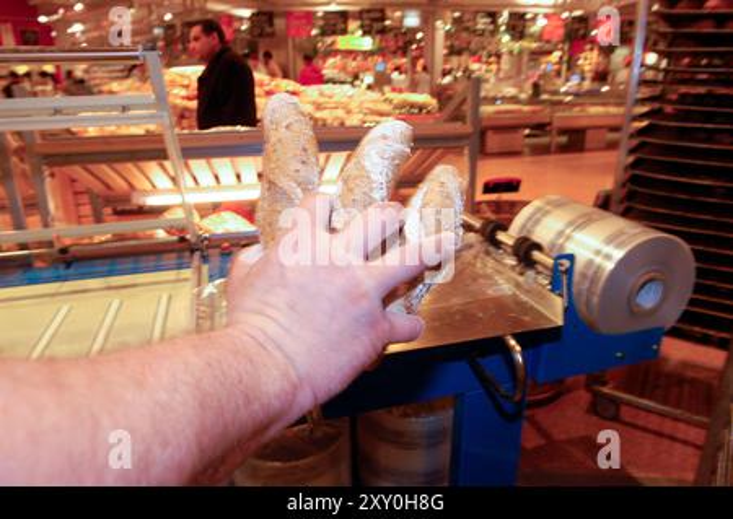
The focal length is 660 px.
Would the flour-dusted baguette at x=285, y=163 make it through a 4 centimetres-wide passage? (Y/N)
N
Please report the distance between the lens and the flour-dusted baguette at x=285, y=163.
Around 74.3 centimetres
